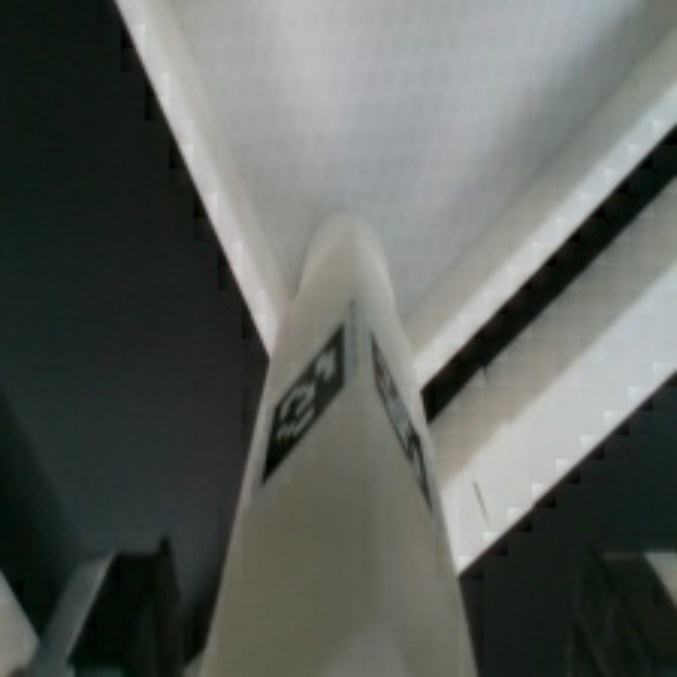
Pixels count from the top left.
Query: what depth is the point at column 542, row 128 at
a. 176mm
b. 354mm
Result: a.
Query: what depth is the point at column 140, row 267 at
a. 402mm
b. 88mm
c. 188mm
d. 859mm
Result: c.
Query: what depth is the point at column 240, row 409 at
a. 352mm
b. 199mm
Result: b.
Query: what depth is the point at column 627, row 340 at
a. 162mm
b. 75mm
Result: a.
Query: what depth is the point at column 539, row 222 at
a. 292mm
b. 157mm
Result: b.
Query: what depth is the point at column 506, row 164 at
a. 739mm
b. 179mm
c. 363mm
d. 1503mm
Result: b.
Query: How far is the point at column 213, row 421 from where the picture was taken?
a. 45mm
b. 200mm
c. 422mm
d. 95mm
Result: b.
